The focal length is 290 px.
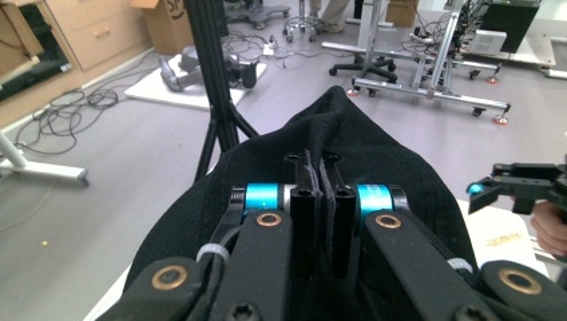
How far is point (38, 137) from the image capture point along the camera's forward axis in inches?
72.55

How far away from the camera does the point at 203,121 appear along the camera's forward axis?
1868 millimetres

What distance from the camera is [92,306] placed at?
104.1 cm

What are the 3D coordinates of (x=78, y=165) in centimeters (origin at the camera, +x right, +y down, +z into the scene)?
(-115.6, 2.7, 162.1)

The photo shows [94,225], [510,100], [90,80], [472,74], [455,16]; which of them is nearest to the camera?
[94,225]

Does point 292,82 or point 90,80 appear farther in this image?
point 90,80

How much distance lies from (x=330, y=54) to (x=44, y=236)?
230.0 centimetres

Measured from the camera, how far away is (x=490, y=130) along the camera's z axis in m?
1.656

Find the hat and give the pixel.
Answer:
(348,141)

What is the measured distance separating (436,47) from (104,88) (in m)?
2.723

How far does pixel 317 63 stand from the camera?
2.398 meters

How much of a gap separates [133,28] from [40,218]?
1.931 metres

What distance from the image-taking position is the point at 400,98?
1.951m

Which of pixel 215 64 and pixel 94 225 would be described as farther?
pixel 94 225

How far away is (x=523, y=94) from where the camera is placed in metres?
1.923

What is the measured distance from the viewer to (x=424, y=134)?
1.655 m

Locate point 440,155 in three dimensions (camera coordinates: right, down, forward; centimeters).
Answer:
(82.5, -2.4, 152.0)

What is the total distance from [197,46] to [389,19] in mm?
2524
